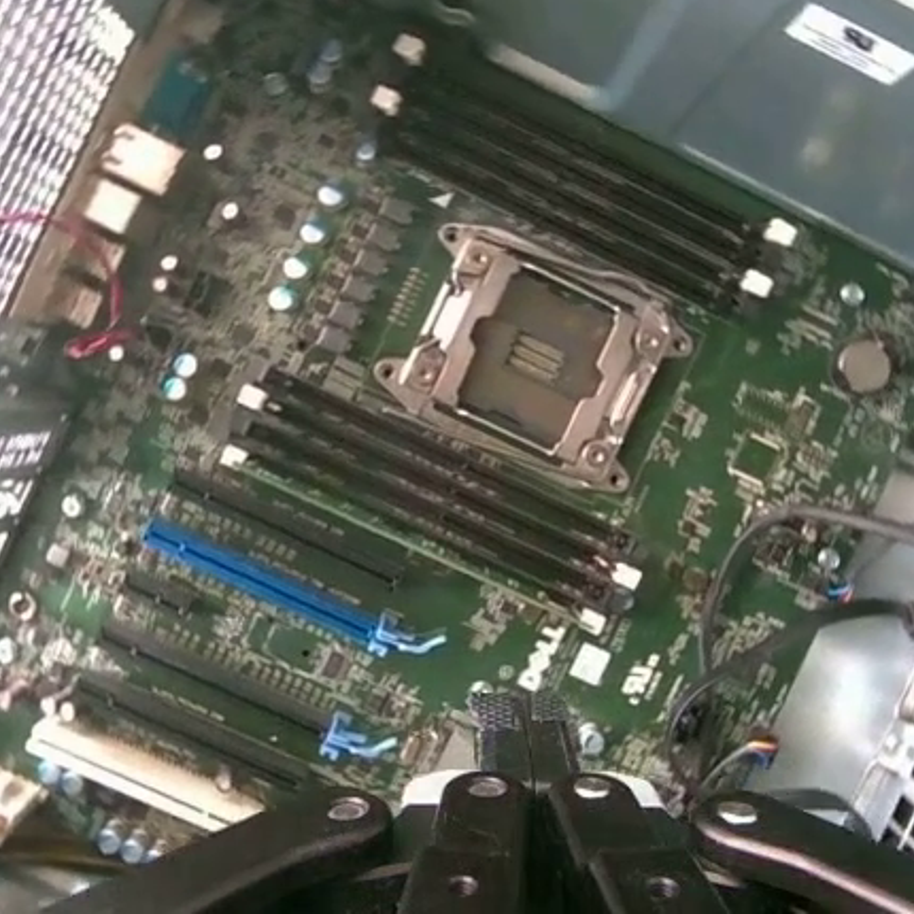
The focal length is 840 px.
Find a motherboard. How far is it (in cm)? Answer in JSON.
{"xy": [434, 430], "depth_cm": 30.3}
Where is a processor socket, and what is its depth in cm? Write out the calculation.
Location: (534, 360)
Edges: (435, 308), (640, 401)
Size in the image = sqrt((640 - 435)^2 + (401 - 308)^2) = 225 px
Actual size ≈ 8.3 cm
Depth = focal length * actual size / size in the image = 840 * 8.3 / 225 = 31.0 cm
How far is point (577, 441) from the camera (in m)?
0.310
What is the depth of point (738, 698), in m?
0.320
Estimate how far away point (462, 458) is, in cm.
31.0
